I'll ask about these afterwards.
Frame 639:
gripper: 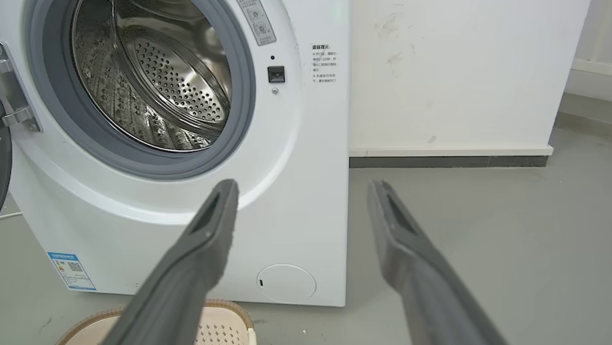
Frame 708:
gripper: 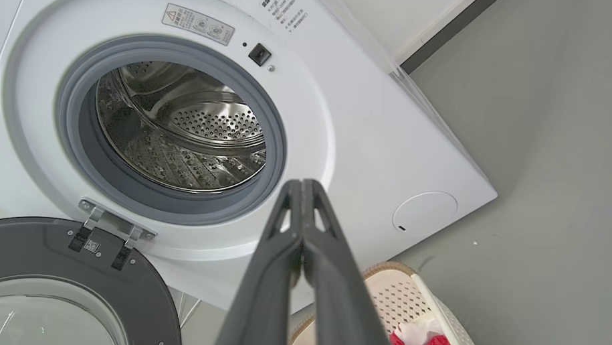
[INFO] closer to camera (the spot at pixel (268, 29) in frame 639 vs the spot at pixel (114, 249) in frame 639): The spot at pixel (268, 29) in frame 639.
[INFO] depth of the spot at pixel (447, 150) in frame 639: 43.1 in.
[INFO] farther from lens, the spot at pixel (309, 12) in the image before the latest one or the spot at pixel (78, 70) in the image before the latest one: The spot at pixel (78, 70) in the image before the latest one.
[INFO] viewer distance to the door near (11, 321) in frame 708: 17.6 in.
